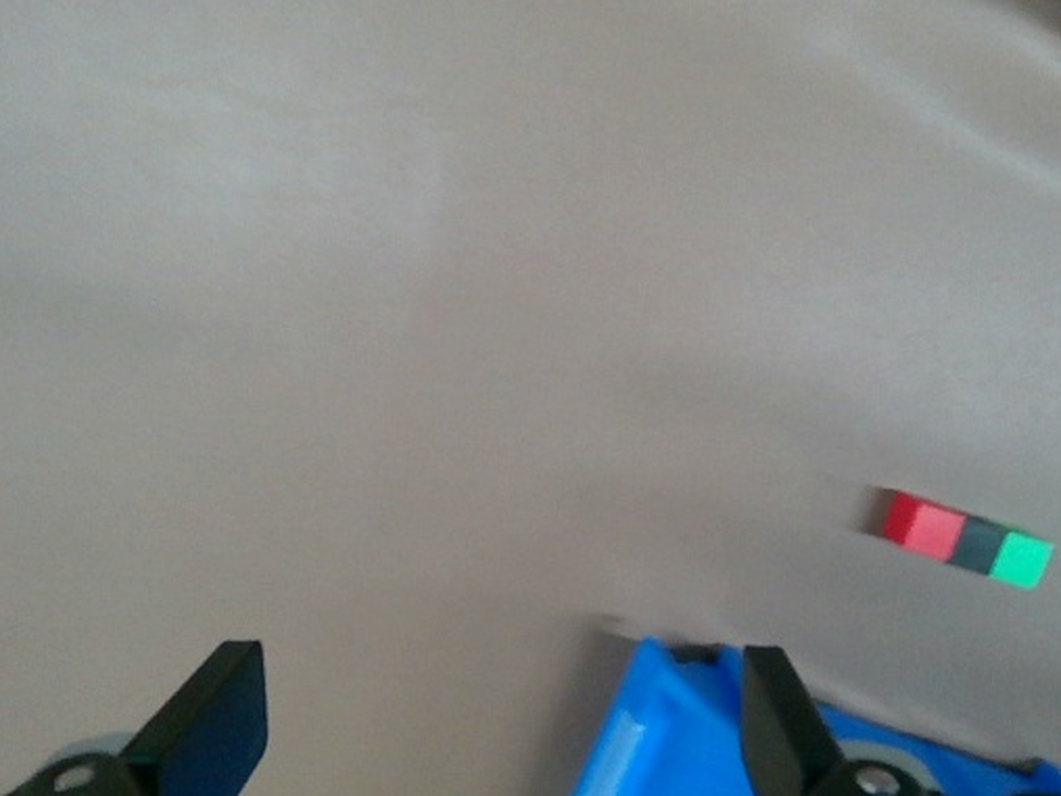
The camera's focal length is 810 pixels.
Is the green cube at column 1024, row 554's width under 60 millimetres?
=> Yes
How far off is the green cube at column 1024, row 554 from whoever took this picture? Tell me briefly.
=> Close to 548 millimetres.
